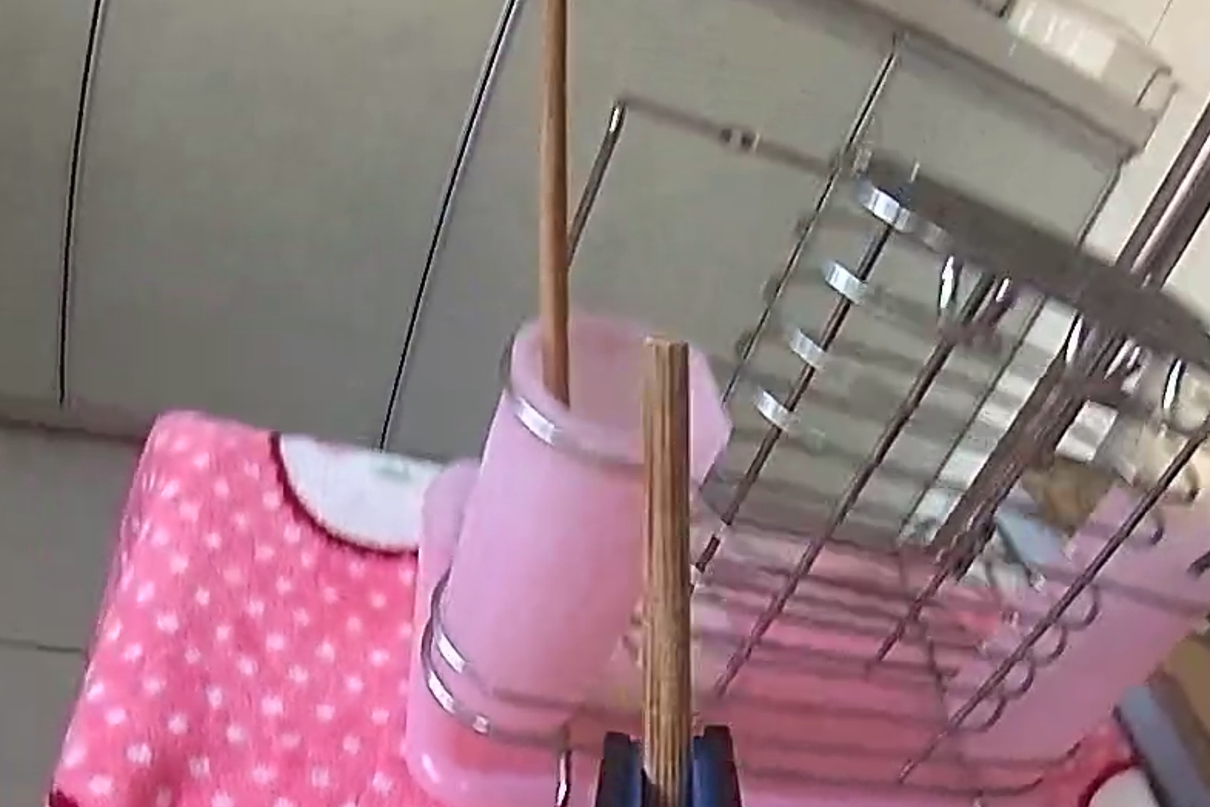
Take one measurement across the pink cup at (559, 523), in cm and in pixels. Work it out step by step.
Physical size: about 12.3 cm
Opposite edges: (506, 704), (619, 323)
Apparent size = sqrt((619 - 506)^2 + (704 - 323)^2) = 397 px
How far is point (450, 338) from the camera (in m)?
1.033
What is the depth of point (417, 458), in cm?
113.4
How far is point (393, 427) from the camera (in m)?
1.096
